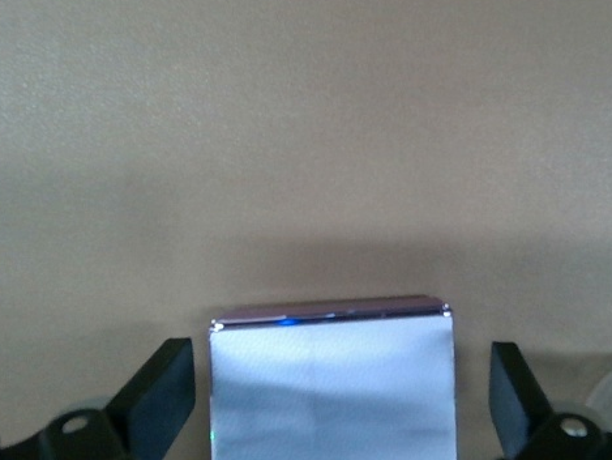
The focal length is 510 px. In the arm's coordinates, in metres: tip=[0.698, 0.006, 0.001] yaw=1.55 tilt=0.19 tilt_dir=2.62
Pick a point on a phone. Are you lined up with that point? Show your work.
Phone: pixel (334, 396)
Spot straight below the gripper: (347, 354)
Error right in the image ~ -0.004 m
Error up in the image ~ -0.009 m
Image right, in the arm's axes = (cos(yaw), sin(yaw)) = (cos(1.55), sin(1.55)) = (0.021, 1.000)
Image up, in the arm's axes = (-sin(yaw), cos(yaw)) = (-1.000, 0.021)
Move = error right * image right + error up * image up = -0.004 * (0.021, 1.000) + (-0.009) * (-1.000, 0.021) = (0.009, -0.004) m
Goal = tip + move = (0.698, 0.006) + (0.009, -0.004) = (0.707, 0.002) m
Length of the move = sqrt(0.009**2 + (-0.004)**2) = 0.010 m
Lined up (within 0.02 m)? 0.010 < 0.02, so yes
